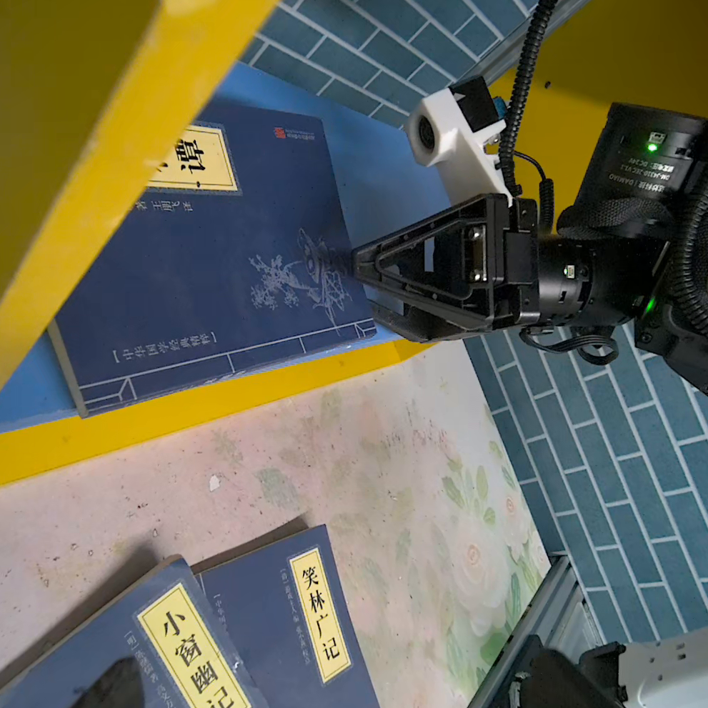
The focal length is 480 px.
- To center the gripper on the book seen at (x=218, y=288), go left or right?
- left
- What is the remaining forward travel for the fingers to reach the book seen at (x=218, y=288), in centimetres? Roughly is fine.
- 16 centimetres
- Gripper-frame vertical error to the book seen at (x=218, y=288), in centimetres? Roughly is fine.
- up 3 centimetres
